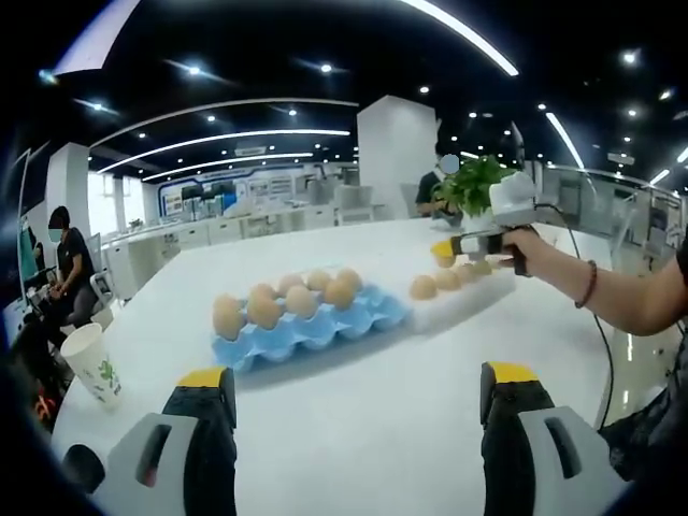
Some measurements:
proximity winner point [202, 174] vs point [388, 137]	point [388, 137]
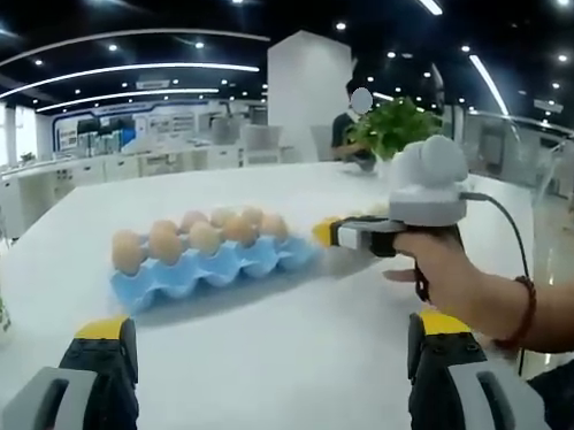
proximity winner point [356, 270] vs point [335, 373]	point [335, 373]
